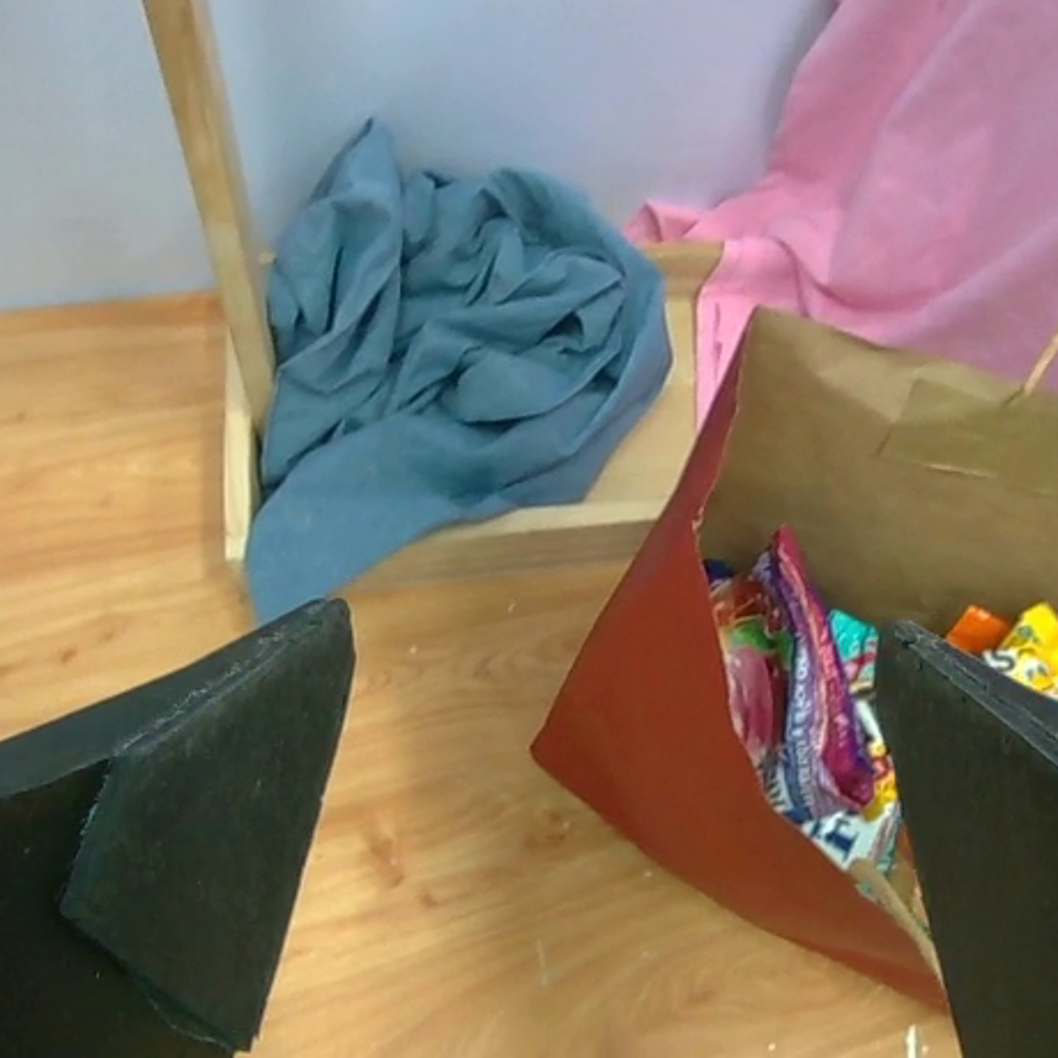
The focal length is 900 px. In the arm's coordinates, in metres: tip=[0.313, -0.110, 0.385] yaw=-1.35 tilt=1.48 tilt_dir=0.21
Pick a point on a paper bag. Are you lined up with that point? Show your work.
Paper bag: pixel (934, 486)
Going straight down, the gripper lands at: (503, 967)
Offset right in the image ≈ 0.166 m
Offset up in the image ≈ 0.174 m
Image right, in the arm's axes = (cos(yaw), sin(yaw)) = (cos(-1.35), sin(-1.35)) = (0.219, -0.976)
Image up, in the arm's axes = (-sin(yaw), cos(yaw)) = (0.976, 0.219)
Move = offset right * image right + offset up * image up = 0.166 * (0.219, -0.976) + 0.174 * (0.976, 0.219) = (0.206, -0.124) m
Goal = tip + move = (0.313, -0.110) + (0.206, -0.124) = (0.519, -0.234) m
Length of the move = sqrt(0.206^2 + (-0.124)^2) = 0.240 m
Lined up (within 0.02 m)? 0.240 >= 0.02, so no
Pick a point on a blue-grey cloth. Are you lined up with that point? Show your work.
Blue-grey cloth: pixel (470, 327)
Going straight down, the gripper lands at: (503, 967)
Offset right in the image ≈ -0.057 m
Offset up in the image ≈ 0.338 m
Image right, in the arm's axes = (cos(yaw), sin(yaw)) = (cos(-1.35), sin(-1.35)) = (0.219, -0.976)
Image up, in the arm's axes = (-sin(yaw), cos(yaw)) = (0.976, 0.219)
Move = offset right * image right + offset up * image up = -0.057 * (0.219, -0.976) + 0.338 * (0.976, 0.219) = (0.317, 0.130) m
Goal = tip + move = (0.313, -0.110) + (0.317, 0.130) = (0.630, 0.020) m
Length of the move = sqrt(0.317^2 + 0.130^2) = 0.343 m
Lined up (within 0.02 m)? 0.343 >= 0.02, so no
